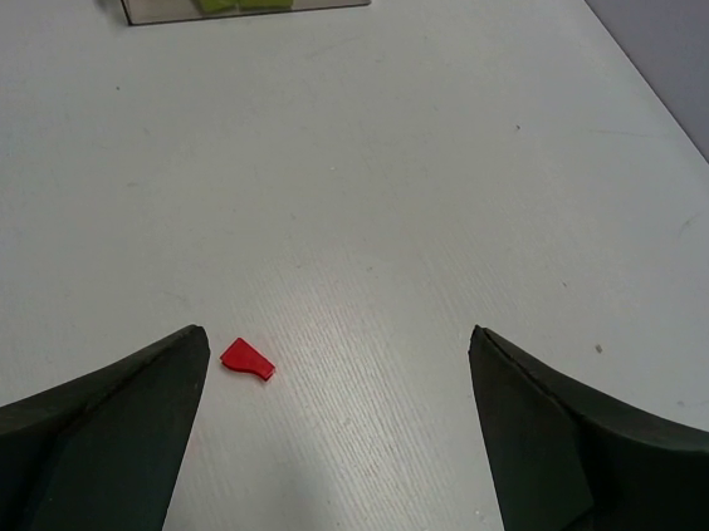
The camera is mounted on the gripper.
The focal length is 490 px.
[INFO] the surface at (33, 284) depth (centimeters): 33.1
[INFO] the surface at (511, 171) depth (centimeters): 43.1
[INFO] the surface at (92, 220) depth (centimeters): 35.5
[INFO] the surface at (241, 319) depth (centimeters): 34.3
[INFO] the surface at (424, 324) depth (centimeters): 36.2
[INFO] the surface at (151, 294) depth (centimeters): 34.0
